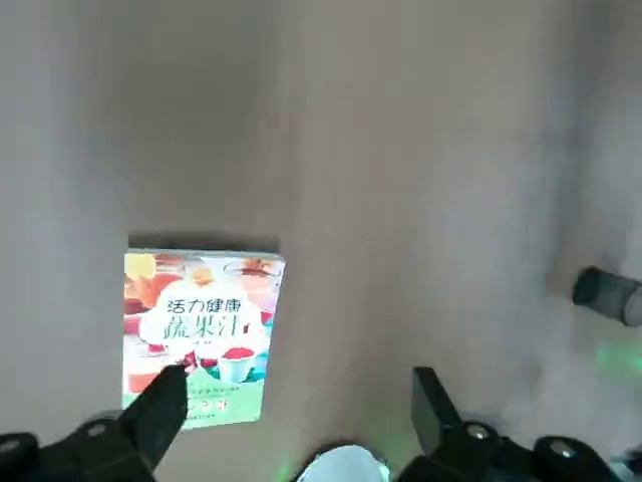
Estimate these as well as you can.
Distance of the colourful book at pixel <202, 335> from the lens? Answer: About 0.460 meters.
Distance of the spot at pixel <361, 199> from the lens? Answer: About 0.521 meters.
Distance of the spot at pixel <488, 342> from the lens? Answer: About 0.694 meters.
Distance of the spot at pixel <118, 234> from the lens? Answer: About 0.414 meters.
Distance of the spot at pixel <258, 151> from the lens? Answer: About 0.451 meters.
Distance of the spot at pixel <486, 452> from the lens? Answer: About 0.088 meters.
